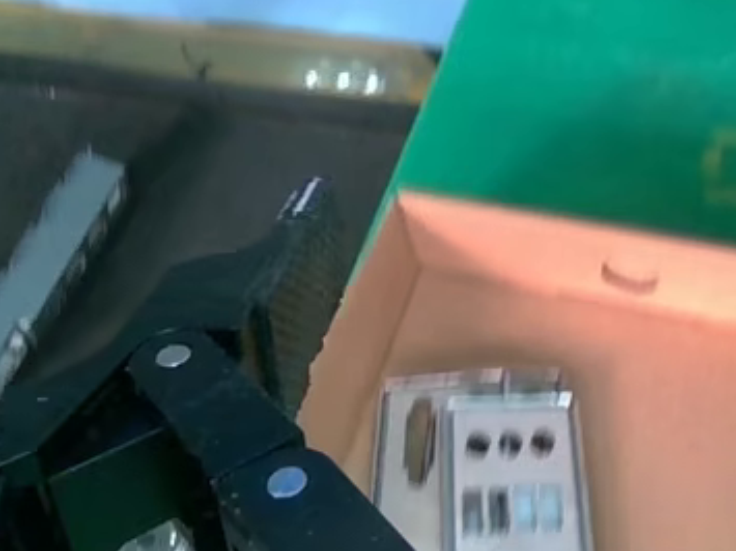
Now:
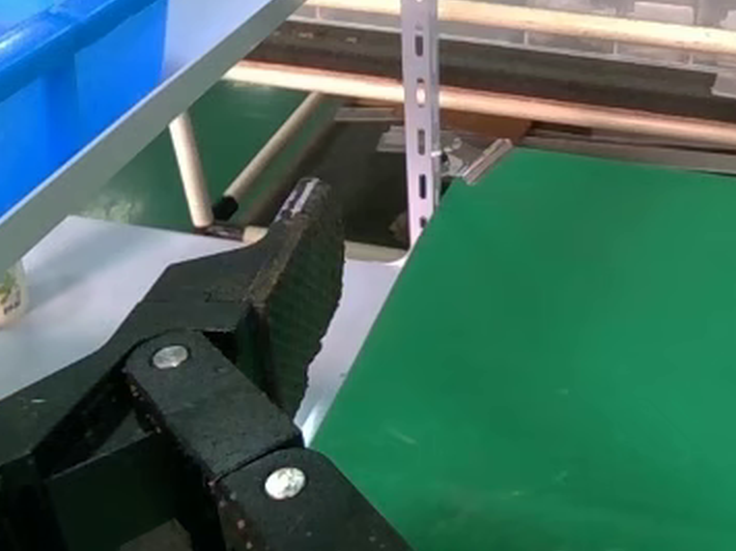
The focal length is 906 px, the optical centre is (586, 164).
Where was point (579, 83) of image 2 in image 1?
out of view
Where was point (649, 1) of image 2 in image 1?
out of view
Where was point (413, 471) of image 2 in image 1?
[592, 42]
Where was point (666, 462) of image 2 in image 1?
out of view
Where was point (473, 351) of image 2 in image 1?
out of view
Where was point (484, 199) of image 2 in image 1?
out of view
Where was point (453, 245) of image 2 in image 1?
out of view
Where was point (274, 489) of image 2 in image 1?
on the gripper
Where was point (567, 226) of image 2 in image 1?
out of view
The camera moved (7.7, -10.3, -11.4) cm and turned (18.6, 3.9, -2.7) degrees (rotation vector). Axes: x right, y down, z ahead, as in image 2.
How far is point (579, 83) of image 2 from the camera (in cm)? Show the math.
Same point in image 1: out of view, so can't triangulate
Depth ≈ 101.1 cm
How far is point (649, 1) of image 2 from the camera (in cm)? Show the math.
Same point in image 1: out of view, so can't triangulate
Depth ≈ 108.1 cm
